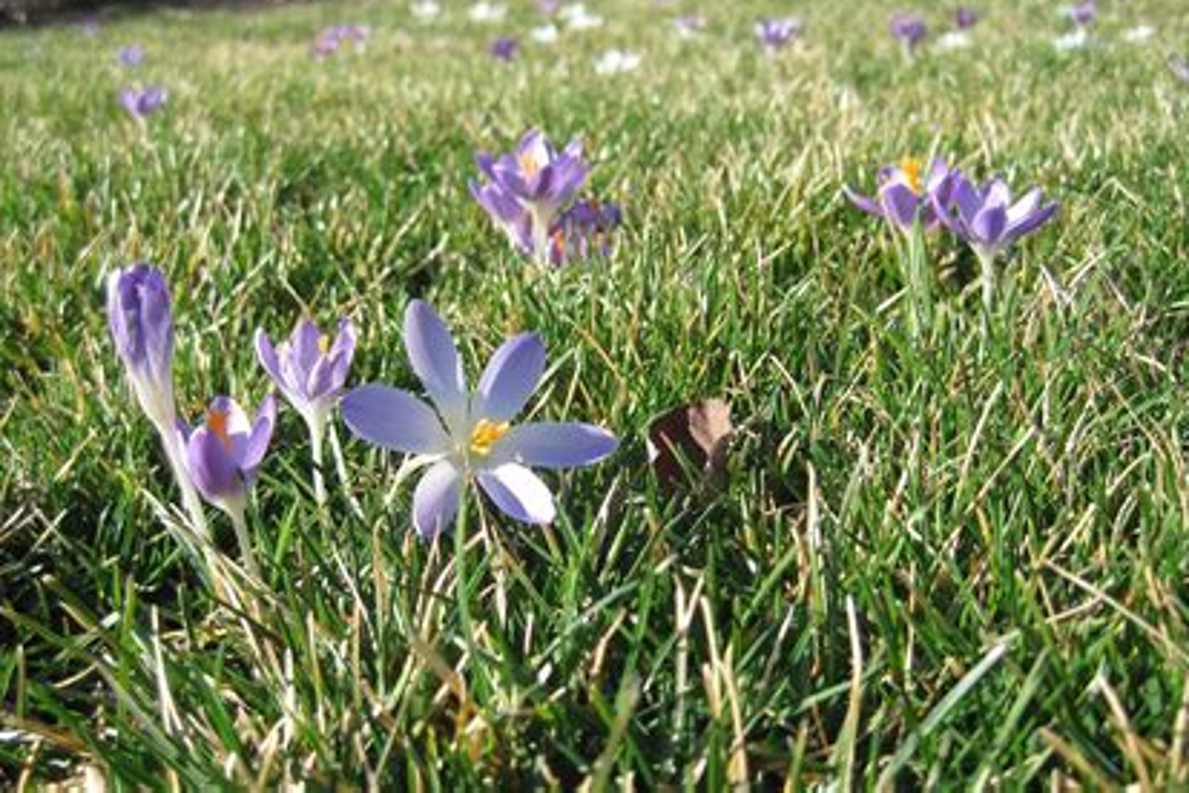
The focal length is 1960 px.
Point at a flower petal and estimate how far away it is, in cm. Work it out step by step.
Location: (555, 443)
Edge pixels: (492, 449), (618, 443)
Span in pixels = √((618 - 492)² + (449 - 443)²) = 126 px
Physical span ≈ 2.9 cm
Distance from the camera = focal length · physical span / span in pixels = 1960 · 2.9 / 126 = 45.1 cm
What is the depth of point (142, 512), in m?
0.53
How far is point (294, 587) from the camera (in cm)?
44.8
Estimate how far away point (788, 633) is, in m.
0.45
